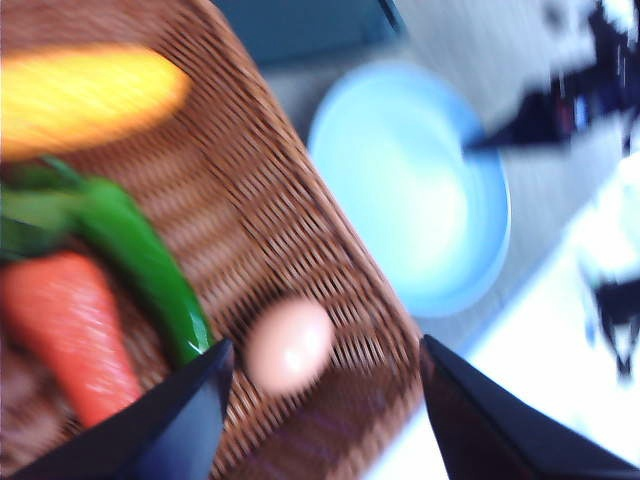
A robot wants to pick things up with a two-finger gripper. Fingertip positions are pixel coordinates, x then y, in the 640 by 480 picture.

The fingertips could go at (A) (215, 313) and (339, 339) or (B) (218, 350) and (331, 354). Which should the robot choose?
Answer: B

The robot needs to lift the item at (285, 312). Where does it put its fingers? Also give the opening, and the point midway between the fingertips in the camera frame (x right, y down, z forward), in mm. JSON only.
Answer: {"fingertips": [[266, 288], [293, 409]], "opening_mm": 73, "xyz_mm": [-32, 66, 276]}

